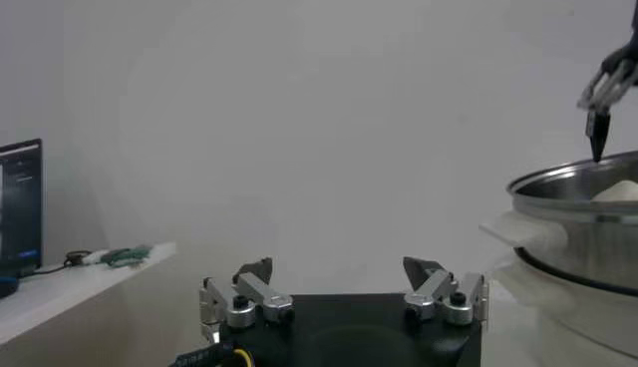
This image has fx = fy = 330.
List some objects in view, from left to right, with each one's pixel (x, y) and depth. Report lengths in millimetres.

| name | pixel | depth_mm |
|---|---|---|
| black computer monitor | [21, 167] | 665 |
| metal steamer pot | [600, 249] | 265 |

